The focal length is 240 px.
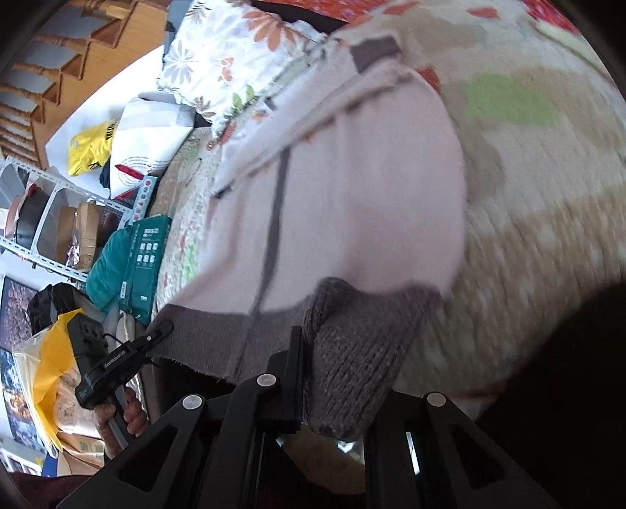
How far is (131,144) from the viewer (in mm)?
627

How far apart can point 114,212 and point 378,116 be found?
1233 mm

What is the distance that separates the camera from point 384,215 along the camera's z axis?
16.5cm

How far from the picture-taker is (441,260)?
5.08 inches

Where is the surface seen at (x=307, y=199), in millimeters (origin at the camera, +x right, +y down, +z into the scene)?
(-2, -73, 244)

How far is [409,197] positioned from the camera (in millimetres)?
154

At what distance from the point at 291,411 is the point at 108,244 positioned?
3.223 ft

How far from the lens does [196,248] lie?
1.440ft

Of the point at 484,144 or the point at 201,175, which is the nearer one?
the point at 484,144

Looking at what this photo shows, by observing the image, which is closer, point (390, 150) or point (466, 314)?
point (466, 314)

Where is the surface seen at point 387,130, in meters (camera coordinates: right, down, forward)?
(0.071, -0.125, 0.182)

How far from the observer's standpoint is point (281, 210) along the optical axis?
278 mm

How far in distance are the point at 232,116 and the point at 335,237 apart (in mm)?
590

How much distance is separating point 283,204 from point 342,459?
0.375 m

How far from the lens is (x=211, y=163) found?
565 mm

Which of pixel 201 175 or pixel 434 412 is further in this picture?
pixel 201 175

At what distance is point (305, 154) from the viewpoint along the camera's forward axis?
0.269m
